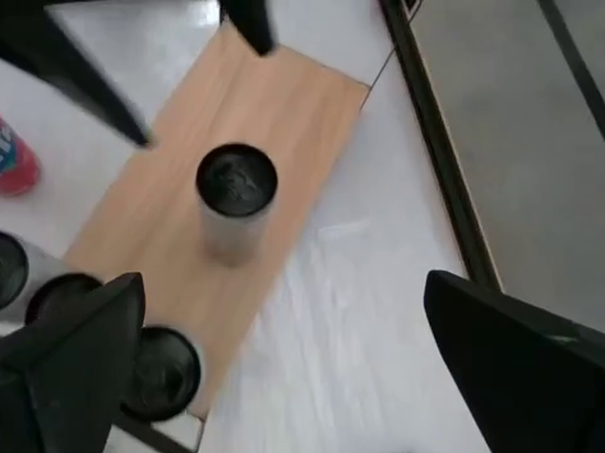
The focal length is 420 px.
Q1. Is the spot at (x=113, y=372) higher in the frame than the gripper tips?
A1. no

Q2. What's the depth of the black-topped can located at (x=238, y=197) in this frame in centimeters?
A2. 27.6 centimetres

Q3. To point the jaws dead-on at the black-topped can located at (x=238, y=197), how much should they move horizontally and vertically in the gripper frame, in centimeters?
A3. left: 1.7 centimetres, down: 2.2 centimetres

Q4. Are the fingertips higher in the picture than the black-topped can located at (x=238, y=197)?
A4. no

